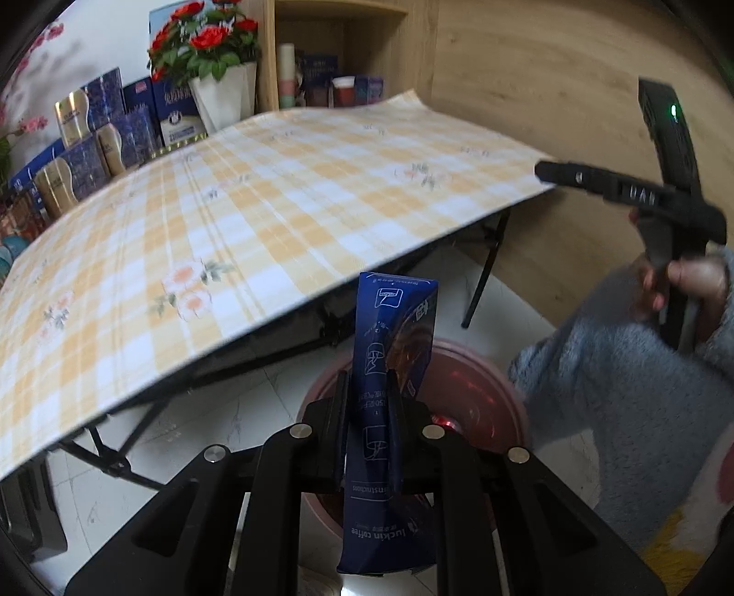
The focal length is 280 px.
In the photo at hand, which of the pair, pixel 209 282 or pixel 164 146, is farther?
pixel 164 146

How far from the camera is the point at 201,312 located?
163mm

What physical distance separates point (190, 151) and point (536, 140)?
2.698 feet

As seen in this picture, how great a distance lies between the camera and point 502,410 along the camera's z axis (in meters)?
0.30

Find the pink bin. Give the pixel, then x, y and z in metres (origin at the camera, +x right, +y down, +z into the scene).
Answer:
[477,390], at (0.146, 0.111, 0.335)

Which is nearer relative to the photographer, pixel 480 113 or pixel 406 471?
pixel 406 471

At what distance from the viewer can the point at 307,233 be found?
0.721ft

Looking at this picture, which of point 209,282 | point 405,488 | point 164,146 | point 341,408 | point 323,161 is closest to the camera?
point 405,488

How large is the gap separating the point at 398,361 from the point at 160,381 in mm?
139

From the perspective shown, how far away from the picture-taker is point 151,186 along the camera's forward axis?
12.55 inches

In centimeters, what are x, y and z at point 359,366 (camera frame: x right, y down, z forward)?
(-0.2, 2.6, 11.9)

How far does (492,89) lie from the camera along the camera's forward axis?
0.56 metres

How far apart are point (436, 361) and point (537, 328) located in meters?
0.62

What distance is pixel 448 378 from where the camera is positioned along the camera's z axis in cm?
36.5

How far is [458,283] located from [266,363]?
2.426 feet

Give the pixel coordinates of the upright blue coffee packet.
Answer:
[388, 367]

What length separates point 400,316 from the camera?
0.437 feet

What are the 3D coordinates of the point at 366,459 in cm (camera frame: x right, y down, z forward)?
(0.1, 5.8, 9.5)

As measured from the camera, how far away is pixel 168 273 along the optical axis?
0.612ft
